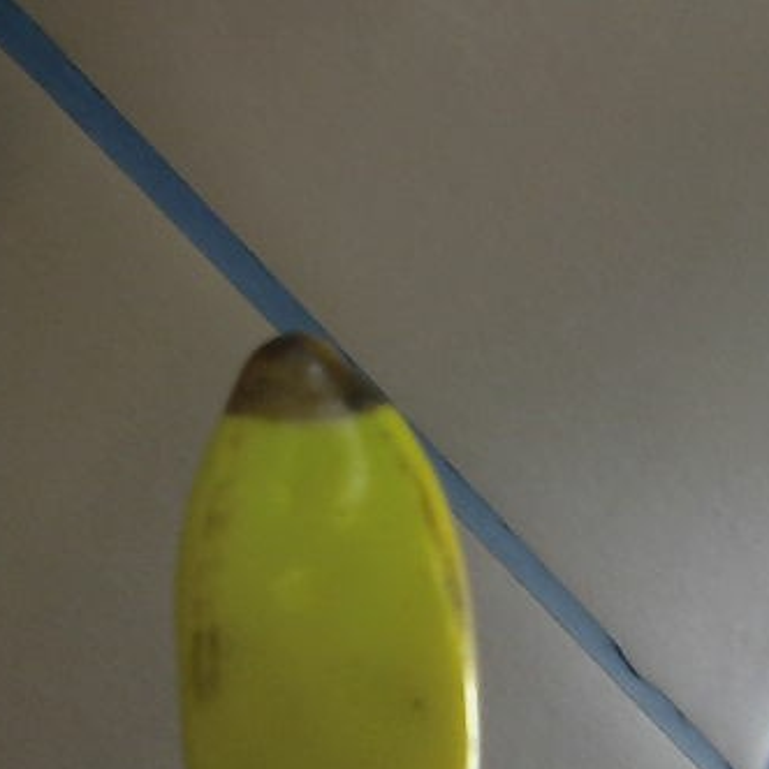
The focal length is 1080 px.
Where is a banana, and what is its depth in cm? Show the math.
Position in the image: (325, 603)
Edges: (179, 573), (464, 573)
Apparent size = 464 - 179 = 285 px
Real size ≈ 3.3 cm
Depth = focal length * real size / apparent size = 1080 * 3.3 / 285 = 12.5 cm
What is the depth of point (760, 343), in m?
0.399
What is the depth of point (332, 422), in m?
0.118
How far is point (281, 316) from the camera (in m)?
0.290
